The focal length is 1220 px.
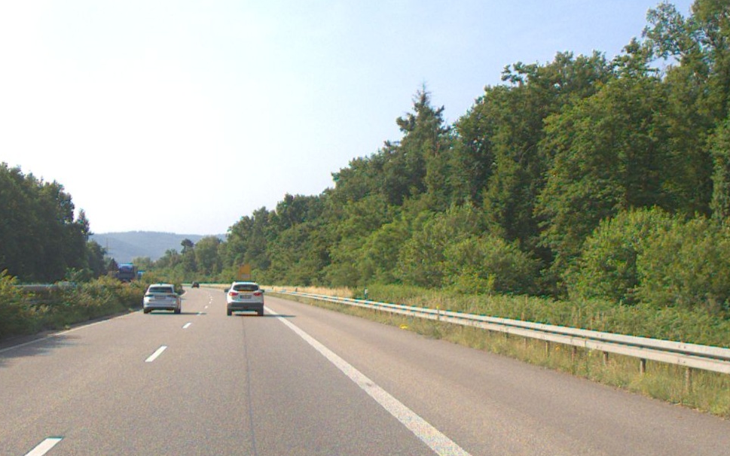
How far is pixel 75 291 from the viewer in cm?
5131

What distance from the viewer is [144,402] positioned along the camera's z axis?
1558cm

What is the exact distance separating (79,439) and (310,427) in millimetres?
2570

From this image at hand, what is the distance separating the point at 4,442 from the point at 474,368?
12879mm

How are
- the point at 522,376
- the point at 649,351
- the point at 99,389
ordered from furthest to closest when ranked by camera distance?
the point at 522,376 > the point at 649,351 > the point at 99,389

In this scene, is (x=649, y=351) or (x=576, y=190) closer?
(x=649, y=351)

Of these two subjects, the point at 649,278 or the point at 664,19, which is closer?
the point at 649,278

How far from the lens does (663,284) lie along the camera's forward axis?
44.0m

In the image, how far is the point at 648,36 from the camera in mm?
78874

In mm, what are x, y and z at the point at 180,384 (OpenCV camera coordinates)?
(-2807, 2276, 18317)

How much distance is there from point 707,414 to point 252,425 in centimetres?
560

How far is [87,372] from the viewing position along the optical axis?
20.7 metres

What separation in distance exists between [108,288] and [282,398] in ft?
157

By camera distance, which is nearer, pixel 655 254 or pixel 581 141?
pixel 655 254

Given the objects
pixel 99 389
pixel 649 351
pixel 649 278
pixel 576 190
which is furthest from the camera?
pixel 576 190

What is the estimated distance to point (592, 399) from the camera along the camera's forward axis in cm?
1671

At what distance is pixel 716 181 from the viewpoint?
255ft

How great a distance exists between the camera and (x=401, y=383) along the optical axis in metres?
19.3

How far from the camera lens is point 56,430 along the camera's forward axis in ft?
41.0

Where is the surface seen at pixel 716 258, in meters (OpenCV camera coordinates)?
(12.33, 1.04, 43.87)

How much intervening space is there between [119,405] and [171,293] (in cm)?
4454

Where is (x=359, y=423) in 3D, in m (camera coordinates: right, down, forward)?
(-0.06, 2.09, 13.57)

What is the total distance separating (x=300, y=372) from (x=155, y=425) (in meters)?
8.01
